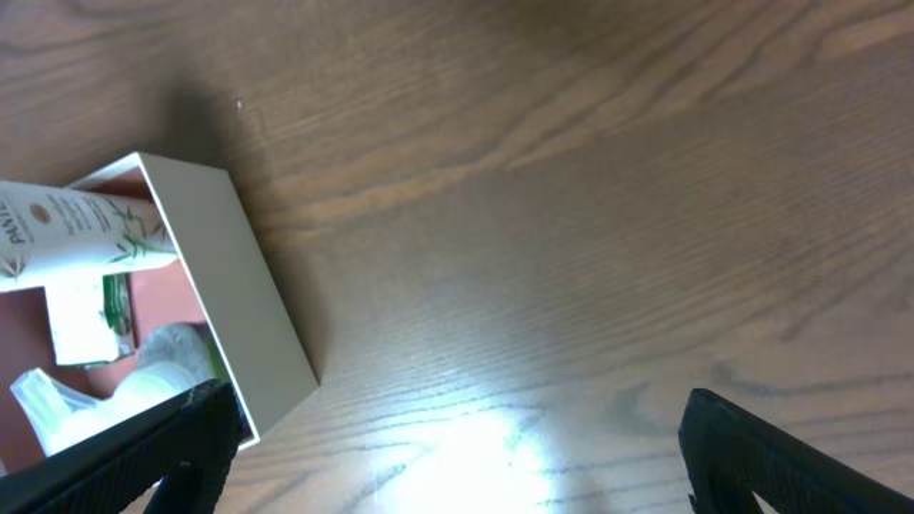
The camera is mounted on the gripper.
If the gripper were to line up with the bottle, would it shift left or right?

left

Along the gripper's axis, how far is the bottle ahead of the jaws? (Unit: millimeters) Roughly is fine. Number only.

163

